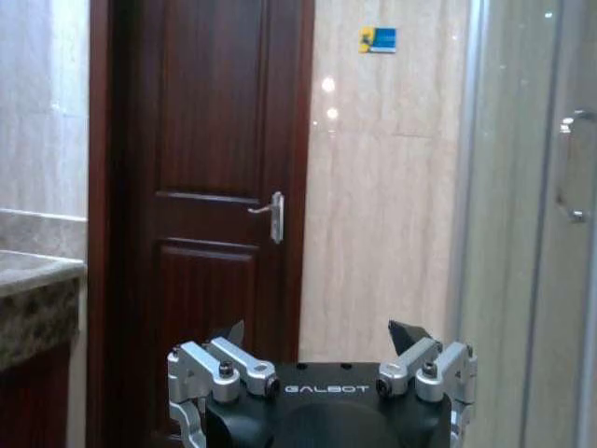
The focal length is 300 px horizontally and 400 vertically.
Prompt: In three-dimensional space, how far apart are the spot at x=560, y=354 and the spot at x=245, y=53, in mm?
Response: Approximately 1145 millimetres.

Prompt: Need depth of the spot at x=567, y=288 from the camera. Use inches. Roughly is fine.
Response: Approximately 23 inches.

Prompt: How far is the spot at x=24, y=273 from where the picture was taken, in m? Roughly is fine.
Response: Approximately 0.94 metres.

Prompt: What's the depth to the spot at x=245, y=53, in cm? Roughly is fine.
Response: Approximately 116 centimetres.

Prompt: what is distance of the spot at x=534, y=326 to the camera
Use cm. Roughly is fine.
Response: Approximately 65 centimetres.

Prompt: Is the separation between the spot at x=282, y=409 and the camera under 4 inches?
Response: No.

